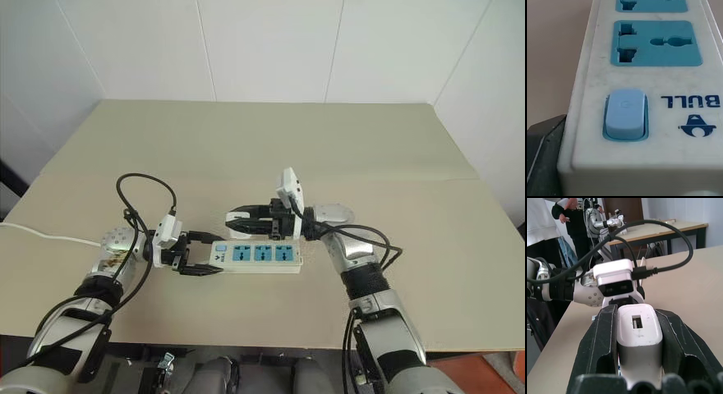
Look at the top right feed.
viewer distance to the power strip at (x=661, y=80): 10 centimetres
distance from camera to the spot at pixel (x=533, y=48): 18 centimetres
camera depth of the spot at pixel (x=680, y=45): 12 centimetres
